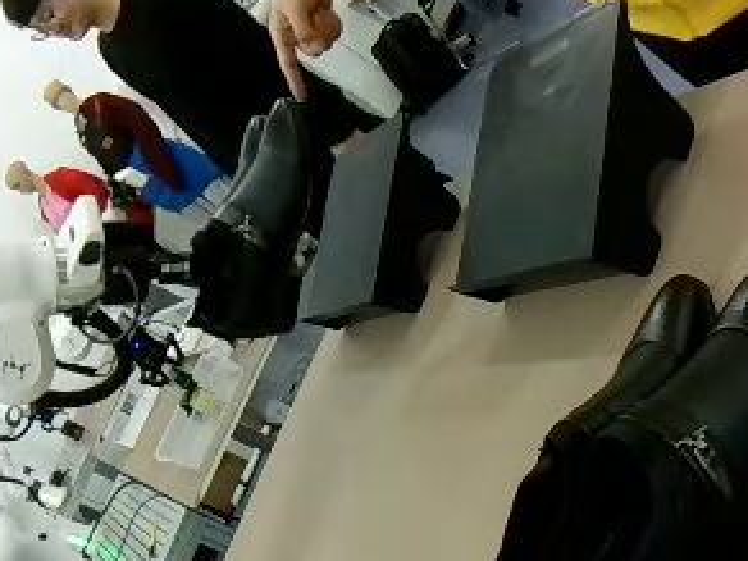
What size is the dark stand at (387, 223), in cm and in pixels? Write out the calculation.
Physical size: about 22.2 cm
Edge pixels: (363, 318), (409, 142)
Size in the image = sqrt((409 - 363)^2 + (318 - 142)^2) = 182 px
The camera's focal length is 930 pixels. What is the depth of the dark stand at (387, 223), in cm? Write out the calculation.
Depth = focal length * physical size / size in the image = 930 * 22.2 / 182 = 113.4 cm
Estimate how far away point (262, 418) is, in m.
2.18
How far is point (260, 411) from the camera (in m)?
2.16
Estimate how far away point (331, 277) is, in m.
1.18
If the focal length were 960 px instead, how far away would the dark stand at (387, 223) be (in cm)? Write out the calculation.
Depth = focal length * physical size / size in the image = 960 * 22.2 / 182 = 117.1 cm
